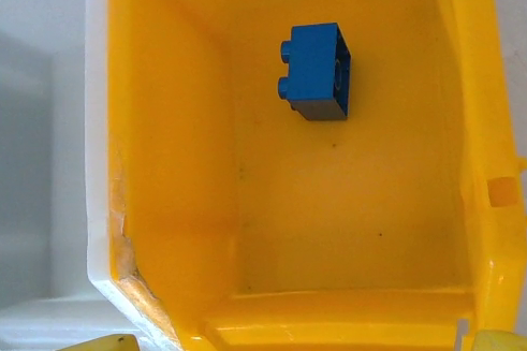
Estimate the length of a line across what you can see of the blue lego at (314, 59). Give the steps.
Physical size ≈ 4.0 cm
Edges: (311, 119), (317, 25)
Size in the image = sqrt((317 - 311)^2 + (119 - 25)^2) = 94 px
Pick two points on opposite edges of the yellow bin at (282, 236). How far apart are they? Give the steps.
Physical size ≈ 12.1 cm
Edges: (108, 151), (514, 151)
Size in the image = 514 - 108 = 406 px
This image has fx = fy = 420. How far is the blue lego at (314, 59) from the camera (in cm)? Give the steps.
Distance = focal length * physical size / size in the image = 420 * 4.0 / 94 = 17.9 cm
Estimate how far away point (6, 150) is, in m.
0.222
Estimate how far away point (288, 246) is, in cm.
19.7
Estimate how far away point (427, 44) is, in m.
0.186
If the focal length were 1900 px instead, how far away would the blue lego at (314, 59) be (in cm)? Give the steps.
Distance = focal length * physical size / size in the image = 1900 * 4.0 / 94 = 80.9 cm
